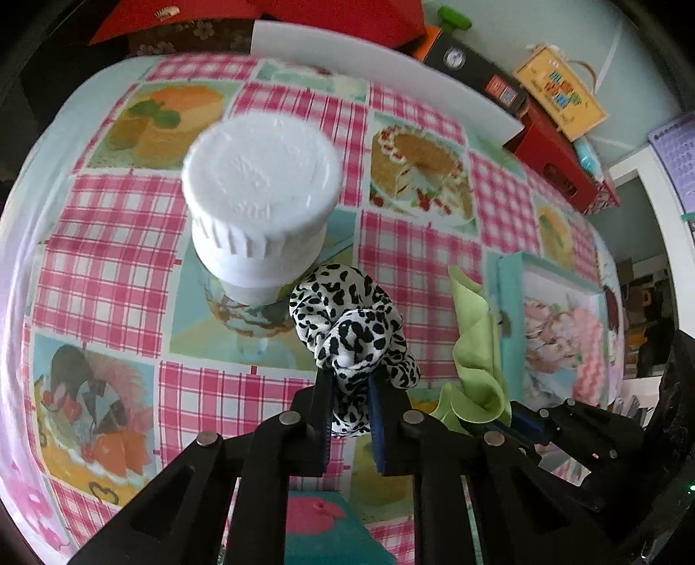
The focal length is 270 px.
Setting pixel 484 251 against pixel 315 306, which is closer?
pixel 315 306

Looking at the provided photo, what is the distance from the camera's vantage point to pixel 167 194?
133mm

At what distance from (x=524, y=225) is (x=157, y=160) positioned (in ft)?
1.167

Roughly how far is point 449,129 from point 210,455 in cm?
32.4

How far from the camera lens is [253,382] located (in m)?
0.135

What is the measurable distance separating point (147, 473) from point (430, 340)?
8.10 inches

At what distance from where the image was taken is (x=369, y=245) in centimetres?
17.5

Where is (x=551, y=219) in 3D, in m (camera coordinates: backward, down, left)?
(-0.282, -0.112, -0.288)

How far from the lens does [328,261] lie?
163 mm

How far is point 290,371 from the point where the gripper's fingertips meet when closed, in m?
0.034

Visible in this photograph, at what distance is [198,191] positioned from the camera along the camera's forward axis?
0.048 meters

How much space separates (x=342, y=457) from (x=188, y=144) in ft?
0.761

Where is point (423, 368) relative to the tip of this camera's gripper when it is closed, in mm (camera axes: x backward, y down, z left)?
(-40, 12, -52)

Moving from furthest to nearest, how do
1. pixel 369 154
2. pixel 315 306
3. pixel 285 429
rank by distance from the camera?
pixel 369 154 > pixel 315 306 > pixel 285 429

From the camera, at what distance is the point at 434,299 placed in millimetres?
184

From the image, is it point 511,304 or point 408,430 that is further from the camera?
point 511,304

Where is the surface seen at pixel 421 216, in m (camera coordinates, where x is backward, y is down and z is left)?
(-0.195, -0.064, -0.059)

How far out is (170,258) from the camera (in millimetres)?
130

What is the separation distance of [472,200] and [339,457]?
240mm

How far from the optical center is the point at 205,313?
13.4 centimetres

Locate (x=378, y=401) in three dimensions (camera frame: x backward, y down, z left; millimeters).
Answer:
(-86, 35, -11)

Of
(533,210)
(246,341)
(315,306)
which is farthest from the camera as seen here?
(533,210)

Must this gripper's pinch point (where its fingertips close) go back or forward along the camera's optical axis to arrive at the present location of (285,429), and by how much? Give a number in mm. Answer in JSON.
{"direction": "back", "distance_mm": 61}

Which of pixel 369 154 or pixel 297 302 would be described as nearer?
pixel 297 302

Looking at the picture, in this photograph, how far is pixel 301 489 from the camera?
0.130 metres

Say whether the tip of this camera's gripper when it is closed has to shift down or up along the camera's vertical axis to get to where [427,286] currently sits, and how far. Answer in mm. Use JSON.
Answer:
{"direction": "up", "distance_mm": 44}

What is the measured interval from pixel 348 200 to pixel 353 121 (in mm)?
84
